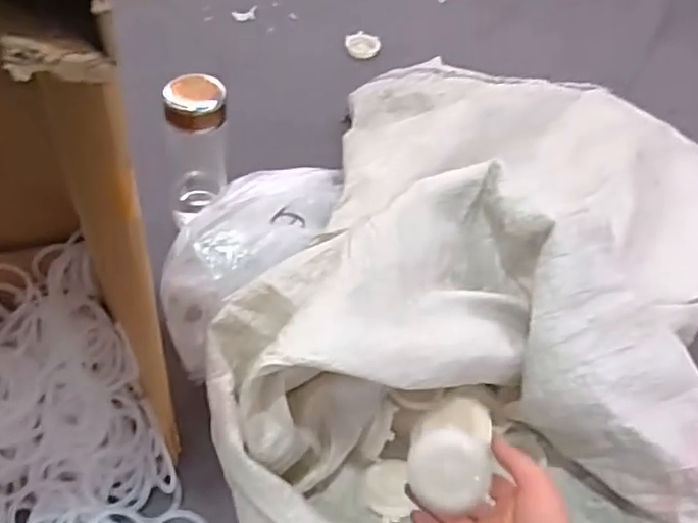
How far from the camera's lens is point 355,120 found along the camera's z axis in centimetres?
89.5

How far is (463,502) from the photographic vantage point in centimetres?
46.0

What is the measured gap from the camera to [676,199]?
780mm

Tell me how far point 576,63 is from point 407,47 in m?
0.321

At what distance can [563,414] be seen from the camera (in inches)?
21.87

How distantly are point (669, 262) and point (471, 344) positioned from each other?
0.307m

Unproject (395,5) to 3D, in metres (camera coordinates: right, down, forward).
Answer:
(0.082, -0.488, 1.231)

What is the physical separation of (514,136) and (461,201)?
23.9 centimetres

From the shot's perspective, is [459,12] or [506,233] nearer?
[506,233]

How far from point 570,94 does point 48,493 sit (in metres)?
0.795

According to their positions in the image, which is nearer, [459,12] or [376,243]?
[376,243]

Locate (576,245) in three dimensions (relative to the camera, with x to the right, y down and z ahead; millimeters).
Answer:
(180, -13, 549)

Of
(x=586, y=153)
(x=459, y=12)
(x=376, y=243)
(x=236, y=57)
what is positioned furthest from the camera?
(x=459, y=12)

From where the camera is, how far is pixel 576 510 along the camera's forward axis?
0.598 m

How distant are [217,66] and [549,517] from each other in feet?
2.721

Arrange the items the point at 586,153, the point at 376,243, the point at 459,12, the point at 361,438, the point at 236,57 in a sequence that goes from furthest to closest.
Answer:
the point at 459,12 > the point at 236,57 > the point at 586,153 > the point at 361,438 > the point at 376,243

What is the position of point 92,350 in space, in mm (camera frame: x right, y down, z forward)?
(-234, 81, 547)

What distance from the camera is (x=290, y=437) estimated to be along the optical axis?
0.518m

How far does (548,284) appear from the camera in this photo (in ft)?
1.779

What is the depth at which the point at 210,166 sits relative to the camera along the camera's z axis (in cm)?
75.7

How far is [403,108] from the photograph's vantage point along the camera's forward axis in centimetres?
87.8

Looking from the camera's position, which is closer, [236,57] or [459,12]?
[236,57]

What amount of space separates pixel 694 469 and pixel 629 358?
10.0 centimetres
